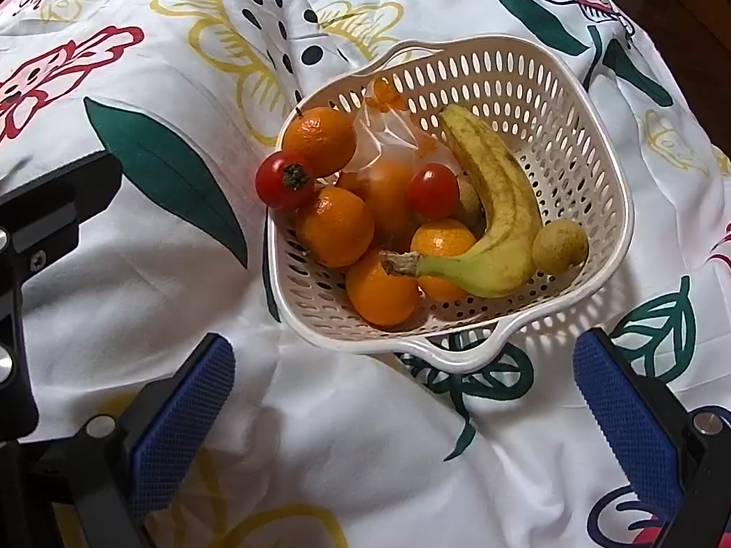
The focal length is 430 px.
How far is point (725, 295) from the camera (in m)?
0.162
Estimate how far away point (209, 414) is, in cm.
9.1
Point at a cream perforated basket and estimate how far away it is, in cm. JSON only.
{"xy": [605, 199], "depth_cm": 18.0}
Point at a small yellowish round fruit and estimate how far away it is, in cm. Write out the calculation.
Pixel: (560, 246)
Endpoints: (549, 223), (569, 270)
Size in pixels = √((569 - 549)² + (270 - 223)²) = 51 px
Actual size ≈ 2.4 cm
Distance = focal length × actual size / size in pixels = 430 × 2.4 / 51 = 20.2 cm
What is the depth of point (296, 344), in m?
0.158
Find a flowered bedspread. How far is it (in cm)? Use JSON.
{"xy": [379, 463], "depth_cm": 13.0}
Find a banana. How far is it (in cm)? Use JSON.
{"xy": [493, 199], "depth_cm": 22.7}
